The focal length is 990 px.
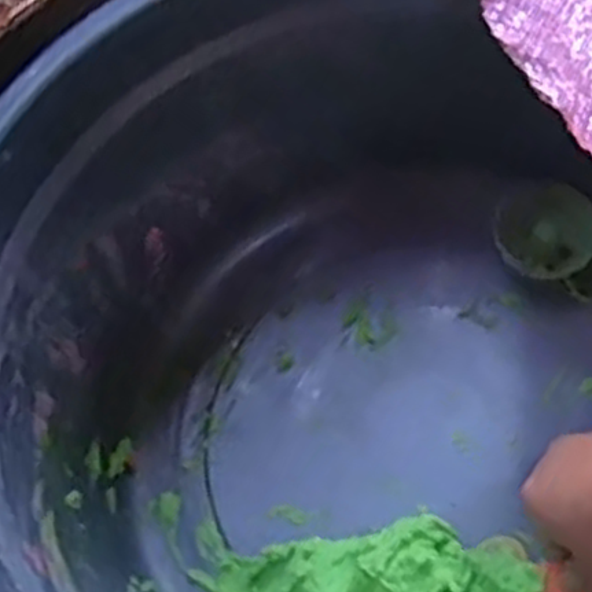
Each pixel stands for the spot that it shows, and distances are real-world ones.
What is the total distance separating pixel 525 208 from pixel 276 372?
6.87 inches

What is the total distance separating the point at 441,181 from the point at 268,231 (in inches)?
4.19

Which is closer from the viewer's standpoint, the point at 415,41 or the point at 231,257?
the point at 415,41

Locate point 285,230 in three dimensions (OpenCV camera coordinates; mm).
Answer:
(-5, -39, 598)

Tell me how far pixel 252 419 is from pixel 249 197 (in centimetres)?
12.7

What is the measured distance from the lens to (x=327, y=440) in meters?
0.560

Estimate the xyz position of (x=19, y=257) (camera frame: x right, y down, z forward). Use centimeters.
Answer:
(-12.5, -1.7, 47.6)

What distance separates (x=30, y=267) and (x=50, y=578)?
5.75 inches

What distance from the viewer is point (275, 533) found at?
533mm

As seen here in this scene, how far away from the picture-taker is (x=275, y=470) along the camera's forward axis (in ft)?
1.814

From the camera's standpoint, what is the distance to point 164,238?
56.1cm

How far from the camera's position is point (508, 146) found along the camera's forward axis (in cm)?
56.1

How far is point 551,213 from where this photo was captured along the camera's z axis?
0.570 meters

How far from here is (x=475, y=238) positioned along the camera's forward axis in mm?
590

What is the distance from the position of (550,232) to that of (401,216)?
0.292ft

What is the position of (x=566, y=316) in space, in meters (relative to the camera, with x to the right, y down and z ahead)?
(0.157, 0.012, 0.562)

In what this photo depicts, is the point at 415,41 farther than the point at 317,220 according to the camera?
No

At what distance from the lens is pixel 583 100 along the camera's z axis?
401 mm

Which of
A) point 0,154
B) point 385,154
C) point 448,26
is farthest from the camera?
point 385,154

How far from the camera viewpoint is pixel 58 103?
0.480 metres

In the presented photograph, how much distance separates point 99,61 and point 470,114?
202mm

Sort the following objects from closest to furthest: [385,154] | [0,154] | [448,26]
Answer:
[0,154], [448,26], [385,154]

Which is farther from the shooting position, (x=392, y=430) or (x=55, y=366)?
(x=392, y=430)
